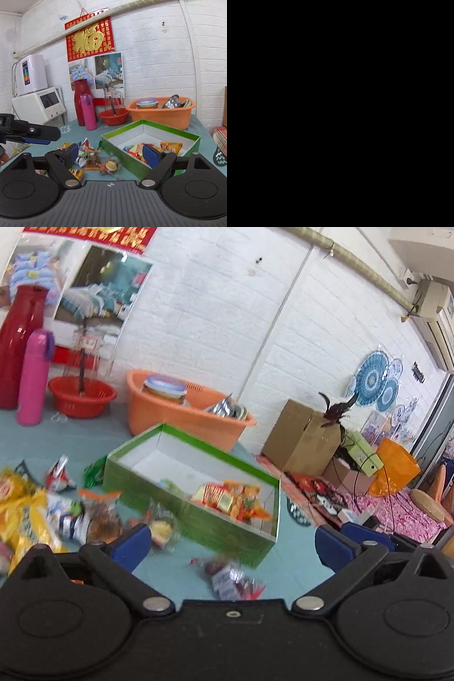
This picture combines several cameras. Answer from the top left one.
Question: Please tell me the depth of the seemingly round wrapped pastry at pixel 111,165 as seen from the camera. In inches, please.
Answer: About 13.6 inches

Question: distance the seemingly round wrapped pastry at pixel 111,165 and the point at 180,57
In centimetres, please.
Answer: About 67.3 centimetres

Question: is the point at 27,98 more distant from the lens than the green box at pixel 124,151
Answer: Yes

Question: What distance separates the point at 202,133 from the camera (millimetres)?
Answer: About 463 millimetres

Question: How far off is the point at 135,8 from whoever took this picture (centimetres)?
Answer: About 60.7 centimetres

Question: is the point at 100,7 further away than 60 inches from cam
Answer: No

